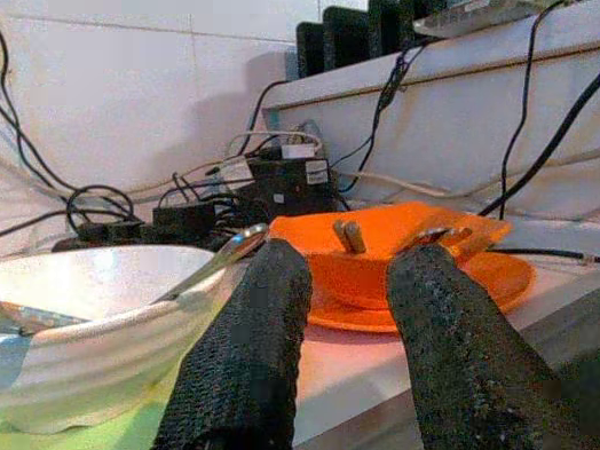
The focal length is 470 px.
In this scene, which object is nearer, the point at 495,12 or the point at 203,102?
the point at 495,12

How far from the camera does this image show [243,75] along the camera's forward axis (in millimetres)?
842

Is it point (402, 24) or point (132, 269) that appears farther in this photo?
point (402, 24)

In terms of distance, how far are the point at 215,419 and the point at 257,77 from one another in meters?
0.854

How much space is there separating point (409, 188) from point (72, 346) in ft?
1.561

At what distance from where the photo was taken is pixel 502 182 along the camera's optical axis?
0.460 m

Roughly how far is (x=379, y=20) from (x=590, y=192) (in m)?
0.411

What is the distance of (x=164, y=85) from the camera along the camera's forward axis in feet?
2.533

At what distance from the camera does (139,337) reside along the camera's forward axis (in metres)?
0.193

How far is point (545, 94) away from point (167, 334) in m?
0.413

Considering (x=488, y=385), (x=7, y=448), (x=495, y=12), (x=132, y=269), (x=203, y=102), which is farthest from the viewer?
(x=203, y=102)

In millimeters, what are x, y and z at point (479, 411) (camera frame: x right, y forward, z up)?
(24, 59, -25)

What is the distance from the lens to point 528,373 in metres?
0.061

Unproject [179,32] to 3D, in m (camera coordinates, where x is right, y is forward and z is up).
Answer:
(-0.202, 0.777, 0.322)

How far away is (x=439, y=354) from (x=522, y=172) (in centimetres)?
44.0

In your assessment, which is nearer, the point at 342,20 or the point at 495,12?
the point at 495,12

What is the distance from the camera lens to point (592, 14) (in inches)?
14.99

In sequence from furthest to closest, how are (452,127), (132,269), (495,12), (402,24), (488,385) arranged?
(402,24), (452,127), (495,12), (132,269), (488,385)

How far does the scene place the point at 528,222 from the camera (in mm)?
464

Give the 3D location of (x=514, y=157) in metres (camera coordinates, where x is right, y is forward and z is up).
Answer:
(0.223, 0.467, 0.070)

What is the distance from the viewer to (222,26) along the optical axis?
0.815m

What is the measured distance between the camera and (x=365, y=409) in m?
0.231

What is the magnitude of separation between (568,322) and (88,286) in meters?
0.322
